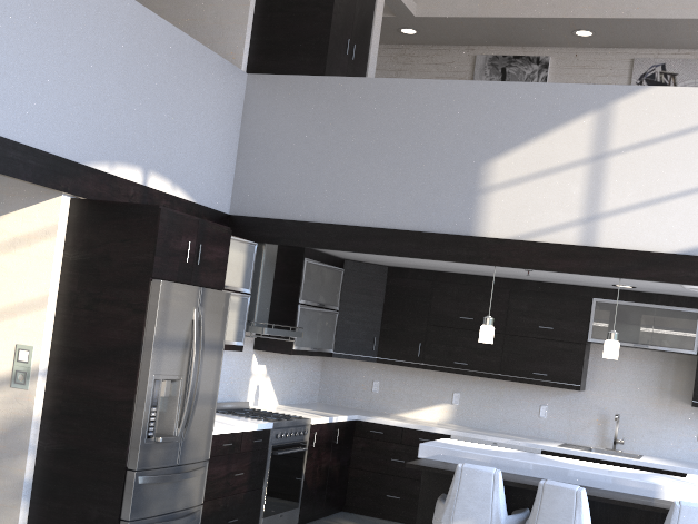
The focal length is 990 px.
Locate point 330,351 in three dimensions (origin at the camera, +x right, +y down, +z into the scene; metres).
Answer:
(-0.17, 0.81, 8.94)

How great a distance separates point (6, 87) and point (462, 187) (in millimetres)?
3171

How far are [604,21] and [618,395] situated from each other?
10.8 ft

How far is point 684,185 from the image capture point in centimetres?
648

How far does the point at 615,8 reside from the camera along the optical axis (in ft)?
28.5

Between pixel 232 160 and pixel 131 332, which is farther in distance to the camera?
pixel 232 160

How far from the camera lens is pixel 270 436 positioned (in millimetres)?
7169

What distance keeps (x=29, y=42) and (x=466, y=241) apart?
315 centimetres

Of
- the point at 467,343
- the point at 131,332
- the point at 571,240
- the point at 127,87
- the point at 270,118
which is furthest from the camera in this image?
the point at 467,343

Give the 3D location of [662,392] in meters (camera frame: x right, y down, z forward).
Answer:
(2.75, 1.14, 8.58)

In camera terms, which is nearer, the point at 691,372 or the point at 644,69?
the point at 691,372

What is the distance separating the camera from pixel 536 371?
865cm

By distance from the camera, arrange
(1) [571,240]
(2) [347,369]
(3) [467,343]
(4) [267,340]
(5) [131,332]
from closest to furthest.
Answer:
(5) [131,332] → (1) [571,240] → (4) [267,340] → (3) [467,343] → (2) [347,369]

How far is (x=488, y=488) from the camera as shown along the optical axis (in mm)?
5592

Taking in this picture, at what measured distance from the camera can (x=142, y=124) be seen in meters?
6.46

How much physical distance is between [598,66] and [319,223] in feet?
12.2

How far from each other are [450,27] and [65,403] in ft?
18.1

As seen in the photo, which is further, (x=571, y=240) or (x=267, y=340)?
(x=267, y=340)

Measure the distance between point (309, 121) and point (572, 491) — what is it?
3527 millimetres

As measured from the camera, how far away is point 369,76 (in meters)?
8.39

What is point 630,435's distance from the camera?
8.63 metres

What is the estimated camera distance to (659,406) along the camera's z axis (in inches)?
337

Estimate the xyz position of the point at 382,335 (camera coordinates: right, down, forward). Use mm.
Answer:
(317, 688, 9196)
